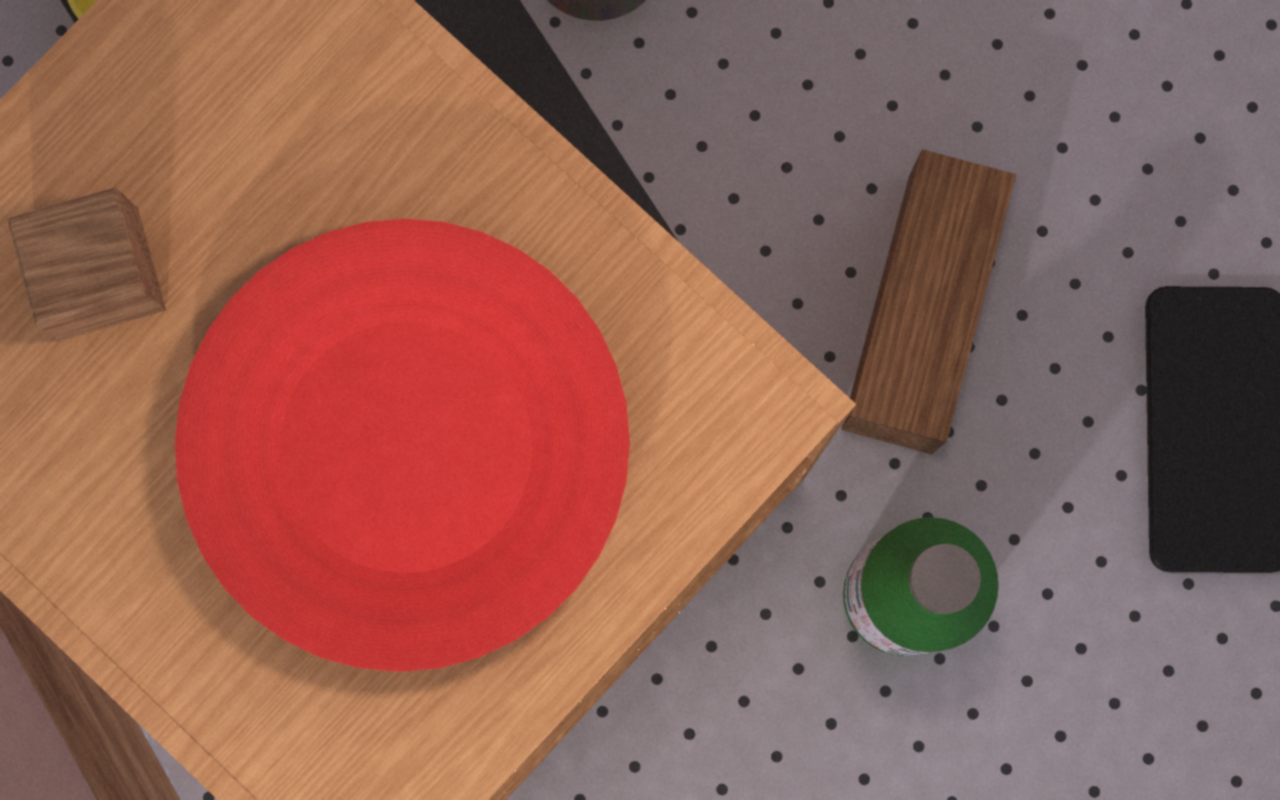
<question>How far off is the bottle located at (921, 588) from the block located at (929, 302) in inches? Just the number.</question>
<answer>7.4</answer>
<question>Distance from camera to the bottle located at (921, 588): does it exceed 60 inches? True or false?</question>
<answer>False</answer>
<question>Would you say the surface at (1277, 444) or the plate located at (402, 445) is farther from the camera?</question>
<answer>surface at (1277, 444)</answer>
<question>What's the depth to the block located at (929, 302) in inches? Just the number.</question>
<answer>46.4</answer>
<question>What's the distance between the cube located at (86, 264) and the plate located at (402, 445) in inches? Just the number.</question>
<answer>5.3</answer>
